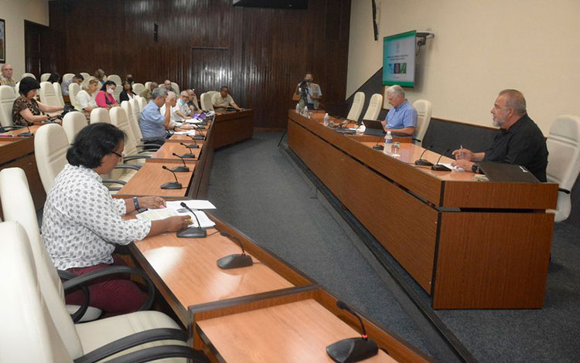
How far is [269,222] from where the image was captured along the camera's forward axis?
185 inches

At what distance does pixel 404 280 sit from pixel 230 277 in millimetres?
1639

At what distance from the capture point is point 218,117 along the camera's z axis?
8.81 m

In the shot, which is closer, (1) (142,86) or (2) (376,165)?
(2) (376,165)

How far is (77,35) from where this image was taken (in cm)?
1284

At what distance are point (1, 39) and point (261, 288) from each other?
11.5m

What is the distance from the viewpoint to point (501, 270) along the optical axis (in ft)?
8.79

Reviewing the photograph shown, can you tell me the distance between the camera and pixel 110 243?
2.23 metres

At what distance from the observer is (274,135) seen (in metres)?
12.3

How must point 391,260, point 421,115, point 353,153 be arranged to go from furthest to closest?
point 421,115 → point 353,153 → point 391,260

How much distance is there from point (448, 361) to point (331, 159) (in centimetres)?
327

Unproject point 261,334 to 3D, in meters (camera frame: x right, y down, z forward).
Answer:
(-0.08, 0.43, 1.34)

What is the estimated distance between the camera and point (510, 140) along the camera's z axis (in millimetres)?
3307

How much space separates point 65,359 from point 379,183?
291cm

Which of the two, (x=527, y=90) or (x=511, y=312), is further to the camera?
(x=527, y=90)

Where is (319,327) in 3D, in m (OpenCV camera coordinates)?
(0.09, 0.43, 1.39)

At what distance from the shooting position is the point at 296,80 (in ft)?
41.6

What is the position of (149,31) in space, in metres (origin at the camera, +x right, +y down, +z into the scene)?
(-3.76, -4.02, 12.74)

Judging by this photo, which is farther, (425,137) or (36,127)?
(425,137)

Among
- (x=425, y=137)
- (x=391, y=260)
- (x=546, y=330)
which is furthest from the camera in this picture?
(x=425, y=137)

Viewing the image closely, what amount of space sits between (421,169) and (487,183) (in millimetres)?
515

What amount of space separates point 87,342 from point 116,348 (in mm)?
374

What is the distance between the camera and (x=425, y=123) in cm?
586
